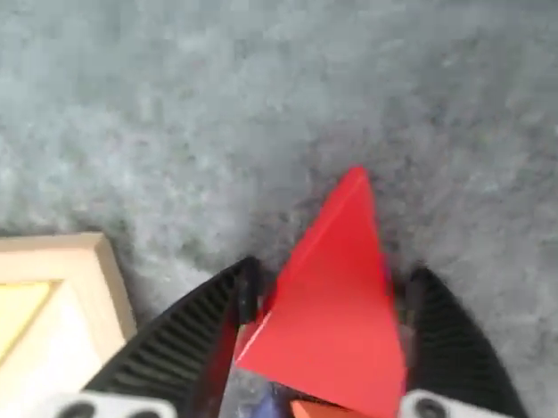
How far off is the red triangle at column 334, row 316 from whoever took this picture?
A) 0.317m
B) 0.115m
C) 0.191m
D) 0.069m
-> B
Tell which is farther away: point column 317, row 384 or point column 235, row 47.
A) point column 317, row 384
B) point column 235, row 47
-> A
Who is nearer to the camera, point column 283, row 362 or point column 61, row 100?
A) point column 61, row 100
B) point column 283, row 362
-> A
distance from camera to point column 356, row 62?
A) 0.053m
B) 0.094m
-> B
